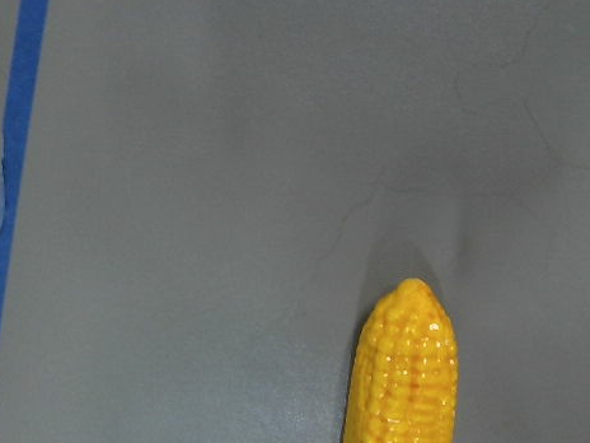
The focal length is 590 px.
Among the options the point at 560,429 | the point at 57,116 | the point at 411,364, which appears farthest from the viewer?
the point at 560,429

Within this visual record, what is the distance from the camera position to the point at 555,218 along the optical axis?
0.717 feet

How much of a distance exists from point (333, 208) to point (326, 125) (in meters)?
0.032

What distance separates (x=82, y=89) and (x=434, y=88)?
0.130 metres

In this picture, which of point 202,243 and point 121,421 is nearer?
point 202,243

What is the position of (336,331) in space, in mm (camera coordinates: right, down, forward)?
(16, 44, 236)

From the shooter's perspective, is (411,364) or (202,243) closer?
(411,364)

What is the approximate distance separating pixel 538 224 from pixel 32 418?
0.724 feet

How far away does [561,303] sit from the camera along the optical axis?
227mm

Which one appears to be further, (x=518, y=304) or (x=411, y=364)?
(x=518, y=304)

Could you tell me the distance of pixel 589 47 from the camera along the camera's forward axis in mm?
202

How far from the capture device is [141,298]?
0.780ft

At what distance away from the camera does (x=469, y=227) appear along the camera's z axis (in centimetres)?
22.2

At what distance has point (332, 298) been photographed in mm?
232

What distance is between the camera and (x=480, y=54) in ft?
0.673

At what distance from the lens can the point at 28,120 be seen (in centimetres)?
22.1

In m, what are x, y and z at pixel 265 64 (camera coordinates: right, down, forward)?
(-0.011, -0.057, 0.211)

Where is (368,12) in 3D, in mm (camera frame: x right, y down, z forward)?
(26, -74, 204)

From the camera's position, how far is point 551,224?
0.720 ft

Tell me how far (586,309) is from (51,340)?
21.3 centimetres

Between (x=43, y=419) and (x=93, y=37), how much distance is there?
15.9 centimetres

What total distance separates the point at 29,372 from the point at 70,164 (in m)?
0.090

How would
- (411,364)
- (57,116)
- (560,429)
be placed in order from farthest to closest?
(560,429) → (57,116) → (411,364)
